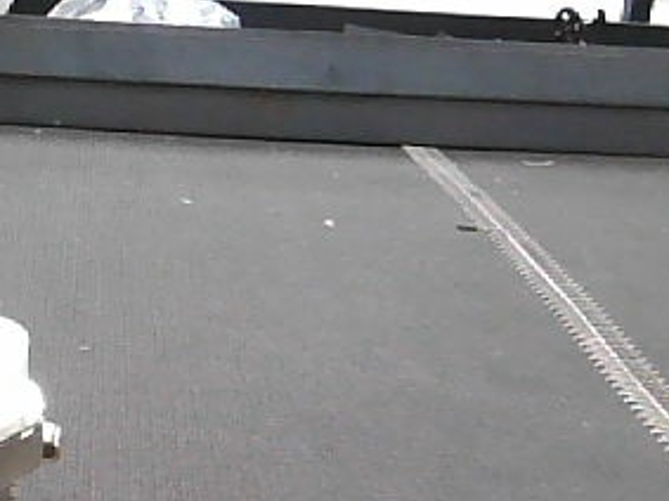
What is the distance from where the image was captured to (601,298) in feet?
2.15

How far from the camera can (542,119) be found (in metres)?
0.98

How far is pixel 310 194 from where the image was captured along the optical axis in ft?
2.58

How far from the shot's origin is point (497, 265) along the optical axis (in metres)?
0.69

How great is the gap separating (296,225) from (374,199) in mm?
84

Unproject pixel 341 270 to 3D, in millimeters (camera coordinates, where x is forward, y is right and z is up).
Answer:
(654, 4, -11)

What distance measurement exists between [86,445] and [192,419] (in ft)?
0.16

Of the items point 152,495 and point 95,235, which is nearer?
point 152,495

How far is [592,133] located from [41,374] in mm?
618

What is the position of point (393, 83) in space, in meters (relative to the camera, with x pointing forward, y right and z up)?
(0.955, 0.045, 0.132)

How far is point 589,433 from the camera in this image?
0.50 m

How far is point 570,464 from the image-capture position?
0.47 metres

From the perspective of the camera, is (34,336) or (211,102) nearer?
(34,336)

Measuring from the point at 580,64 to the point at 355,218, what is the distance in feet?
1.04

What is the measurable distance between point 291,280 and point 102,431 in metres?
0.20

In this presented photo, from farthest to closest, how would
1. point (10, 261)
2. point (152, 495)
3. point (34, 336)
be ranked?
1. point (10, 261)
2. point (34, 336)
3. point (152, 495)

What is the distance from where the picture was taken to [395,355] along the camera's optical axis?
552 millimetres

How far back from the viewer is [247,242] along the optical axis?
0.69m

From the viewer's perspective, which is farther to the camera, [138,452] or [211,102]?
[211,102]

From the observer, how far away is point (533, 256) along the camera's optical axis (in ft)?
2.34

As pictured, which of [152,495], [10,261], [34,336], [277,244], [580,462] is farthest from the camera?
[277,244]

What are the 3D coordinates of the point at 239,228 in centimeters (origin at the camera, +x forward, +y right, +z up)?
(70.7, -5.7, 1.4)

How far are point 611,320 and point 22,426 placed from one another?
404 millimetres
